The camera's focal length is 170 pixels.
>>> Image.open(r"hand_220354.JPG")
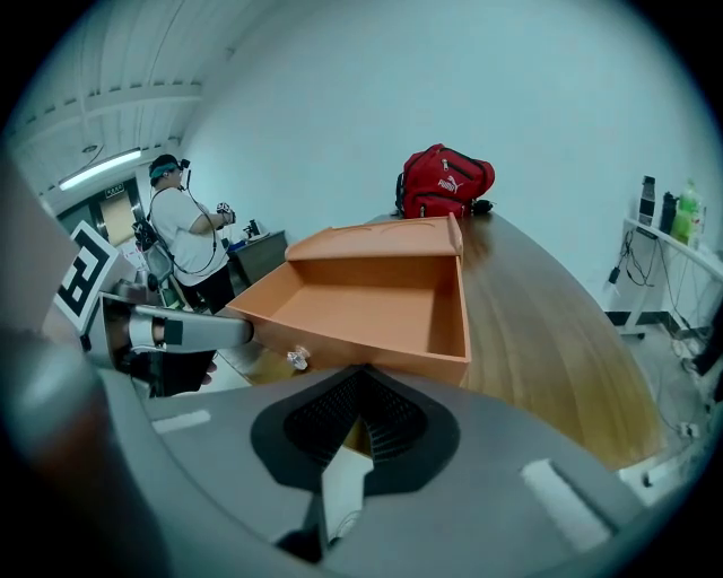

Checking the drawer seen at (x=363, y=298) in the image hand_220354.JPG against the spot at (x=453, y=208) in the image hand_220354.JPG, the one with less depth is the drawer seen at (x=363, y=298) in the image hand_220354.JPG.
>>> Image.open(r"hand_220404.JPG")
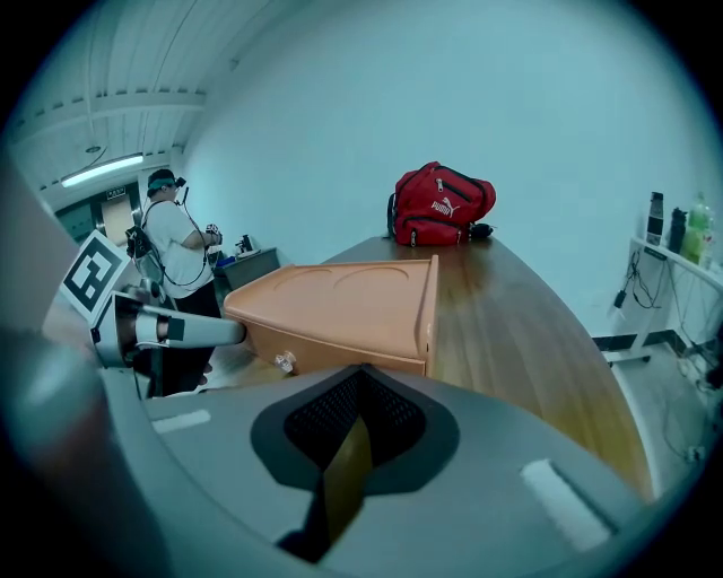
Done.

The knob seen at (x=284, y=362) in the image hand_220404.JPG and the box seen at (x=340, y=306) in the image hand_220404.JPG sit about 7.4 centimeters from each other.
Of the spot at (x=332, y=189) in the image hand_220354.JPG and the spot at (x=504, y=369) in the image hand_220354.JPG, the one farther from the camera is the spot at (x=332, y=189) in the image hand_220354.JPG.
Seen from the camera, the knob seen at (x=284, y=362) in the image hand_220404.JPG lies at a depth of 13.9 centimeters.
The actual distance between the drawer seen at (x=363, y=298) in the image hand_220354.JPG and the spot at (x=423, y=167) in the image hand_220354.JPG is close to 62.8 centimeters.
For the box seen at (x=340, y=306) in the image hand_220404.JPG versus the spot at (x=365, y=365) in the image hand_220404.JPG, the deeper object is the box seen at (x=340, y=306) in the image hand_220404.JPG.
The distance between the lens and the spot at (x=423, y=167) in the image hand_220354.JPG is 55.9 centimeters.
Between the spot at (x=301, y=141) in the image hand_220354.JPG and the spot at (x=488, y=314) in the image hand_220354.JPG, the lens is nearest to the spot at (x=488, y=314) in the image hand_220354.JPG.
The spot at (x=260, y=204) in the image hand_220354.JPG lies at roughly 130.1 centimeters from the camera.
